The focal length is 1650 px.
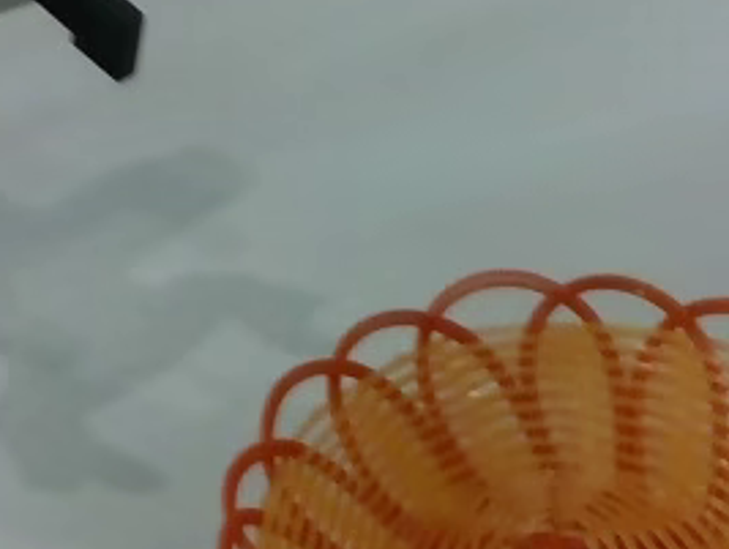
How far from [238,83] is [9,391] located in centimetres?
21.5

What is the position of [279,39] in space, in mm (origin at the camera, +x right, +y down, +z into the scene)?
(-36, -100, 716)

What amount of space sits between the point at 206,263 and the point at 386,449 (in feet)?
0.625

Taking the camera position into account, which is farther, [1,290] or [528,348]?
[1,290]

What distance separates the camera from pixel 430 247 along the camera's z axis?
0.546 meters

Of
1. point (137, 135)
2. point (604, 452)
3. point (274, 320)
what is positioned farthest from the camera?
point (137, 135)

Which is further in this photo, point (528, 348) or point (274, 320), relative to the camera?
point (274, 320)

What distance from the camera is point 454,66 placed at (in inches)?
26.15

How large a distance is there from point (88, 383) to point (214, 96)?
200mm

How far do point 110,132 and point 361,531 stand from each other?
0.325 meters

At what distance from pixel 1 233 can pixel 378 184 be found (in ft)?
0.449

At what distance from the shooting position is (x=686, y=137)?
23.03 inches

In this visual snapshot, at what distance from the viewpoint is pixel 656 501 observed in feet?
1.226

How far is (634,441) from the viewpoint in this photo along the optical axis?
381 mm

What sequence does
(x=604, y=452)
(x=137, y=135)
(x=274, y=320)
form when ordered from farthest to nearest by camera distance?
(x=137, y=135), (x=274, y=320), (x=604, y=452)

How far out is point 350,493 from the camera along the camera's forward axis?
0.376 m

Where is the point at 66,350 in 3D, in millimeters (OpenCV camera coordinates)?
(-94, 24, 525)

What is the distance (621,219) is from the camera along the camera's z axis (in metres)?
0.543

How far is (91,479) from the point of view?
1.520ft

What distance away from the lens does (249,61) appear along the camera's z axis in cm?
70.0

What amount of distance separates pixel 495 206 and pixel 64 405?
162mm

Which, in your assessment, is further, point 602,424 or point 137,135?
point 137,135

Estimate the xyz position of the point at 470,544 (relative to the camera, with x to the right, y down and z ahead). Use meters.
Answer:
(0.024, 0.062, 0.373)
